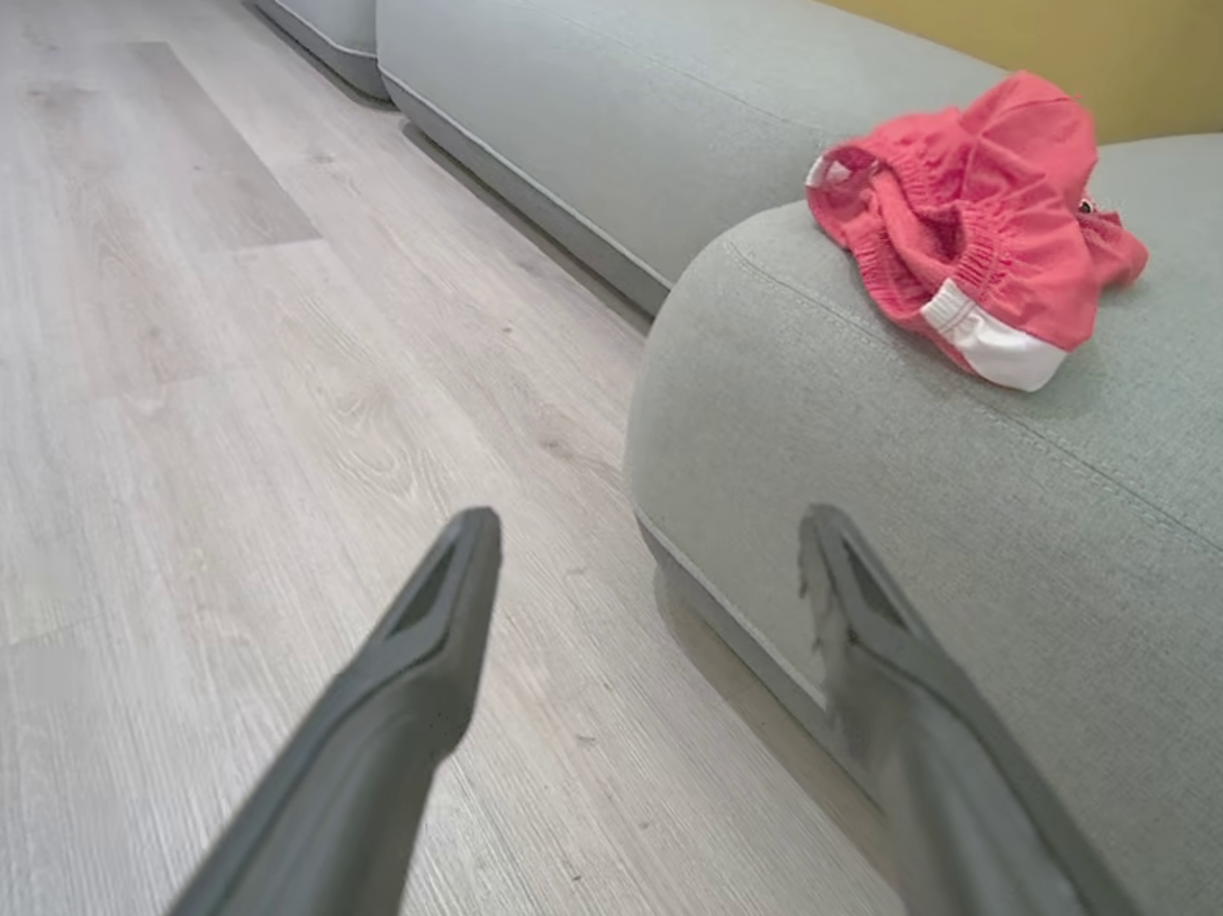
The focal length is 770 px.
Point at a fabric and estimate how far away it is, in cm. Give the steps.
Position in the image: (957, 208)
Edges: (871, 298), (1086, 197)
Size in pixels = √((1086 − 871)² + (298 − 197)²) = 238 px
Real size ≈ 12.4 cm
Depth = focal length × real size ÷ size in pixels = 770 × 12.4 ÷ 238 = 40.1 cm
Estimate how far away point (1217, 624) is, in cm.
31.6
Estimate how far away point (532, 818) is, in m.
0.524
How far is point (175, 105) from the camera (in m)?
1.526
